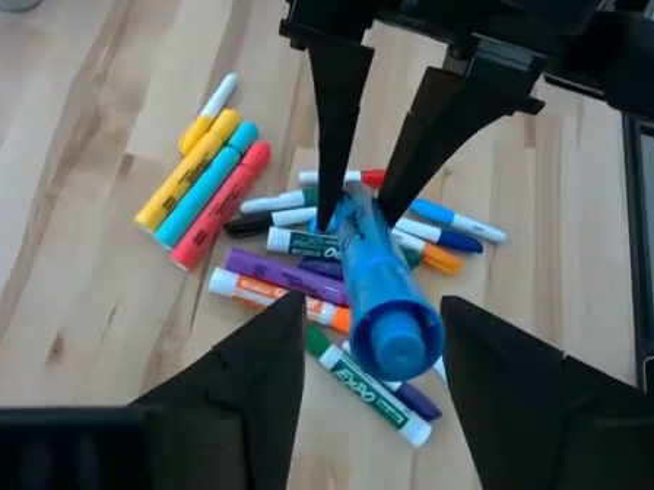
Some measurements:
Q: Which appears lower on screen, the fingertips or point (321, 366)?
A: point (321, 366)
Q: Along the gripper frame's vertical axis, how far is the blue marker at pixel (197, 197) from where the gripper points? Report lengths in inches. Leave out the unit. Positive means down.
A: 1.6
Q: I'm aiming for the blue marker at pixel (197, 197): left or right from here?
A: left
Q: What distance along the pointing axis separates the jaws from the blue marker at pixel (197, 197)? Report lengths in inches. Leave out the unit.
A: 9.7
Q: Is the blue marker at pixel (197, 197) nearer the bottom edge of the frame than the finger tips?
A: no
